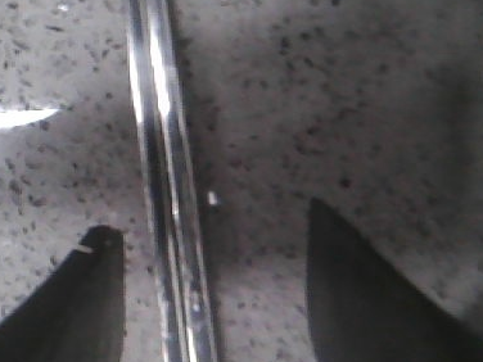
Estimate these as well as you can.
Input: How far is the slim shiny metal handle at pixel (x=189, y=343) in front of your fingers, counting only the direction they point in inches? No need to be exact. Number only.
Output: 1
